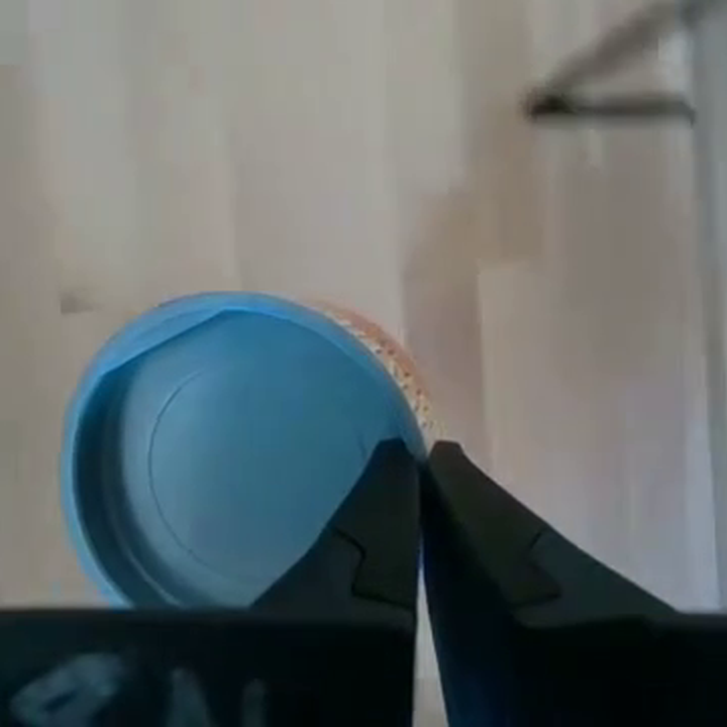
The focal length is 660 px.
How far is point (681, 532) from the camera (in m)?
0.441
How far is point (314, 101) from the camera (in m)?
0.370
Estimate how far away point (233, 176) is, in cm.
36.2
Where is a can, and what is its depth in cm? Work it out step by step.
Pixel: (237, 445)
Edge pixels: (81, 560), (349, 327)
Apparent size = sqrt((349 - 81)**2 + (560 - 327)**2) = 355 px
True size ~ 6.2 cm
Distance from the camera = focal length * true size / apparent size = 660 * 6.2 / 355 = 11.5 cm
